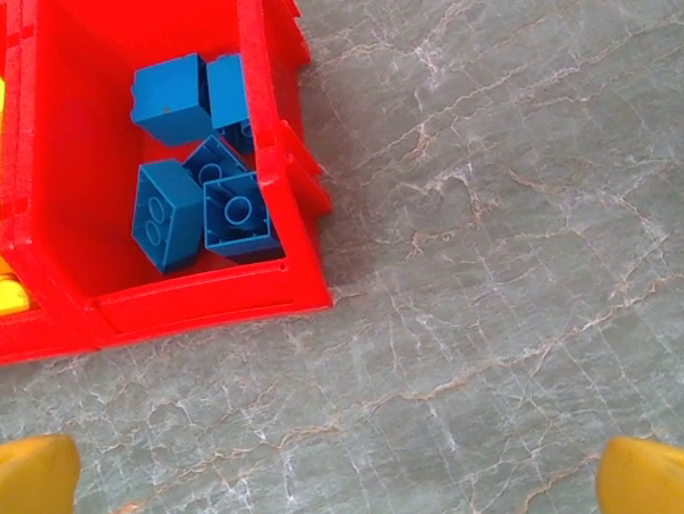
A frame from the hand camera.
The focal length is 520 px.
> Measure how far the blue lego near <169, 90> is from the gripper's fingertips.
About 23.2cm from the blue lego near <169, 90>.
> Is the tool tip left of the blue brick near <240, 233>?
No.
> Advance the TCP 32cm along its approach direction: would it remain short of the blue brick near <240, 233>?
No.
